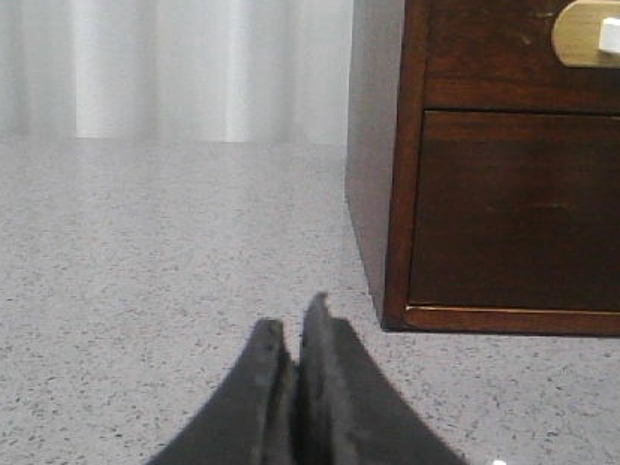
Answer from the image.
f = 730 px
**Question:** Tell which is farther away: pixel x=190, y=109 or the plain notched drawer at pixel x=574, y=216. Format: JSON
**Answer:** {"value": "pixel x=190, y=109"}

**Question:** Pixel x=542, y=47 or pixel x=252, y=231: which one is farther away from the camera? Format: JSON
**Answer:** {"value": "pixel x=252, y=231"}

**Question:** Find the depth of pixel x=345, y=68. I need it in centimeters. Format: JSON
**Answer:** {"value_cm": 76.9}

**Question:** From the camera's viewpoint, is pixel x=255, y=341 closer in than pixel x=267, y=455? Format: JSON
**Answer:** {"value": false}

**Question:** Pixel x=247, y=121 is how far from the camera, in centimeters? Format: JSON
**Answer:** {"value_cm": 78.6}

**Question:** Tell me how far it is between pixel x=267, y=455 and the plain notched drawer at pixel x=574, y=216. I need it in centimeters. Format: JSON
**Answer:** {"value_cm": 31.5}

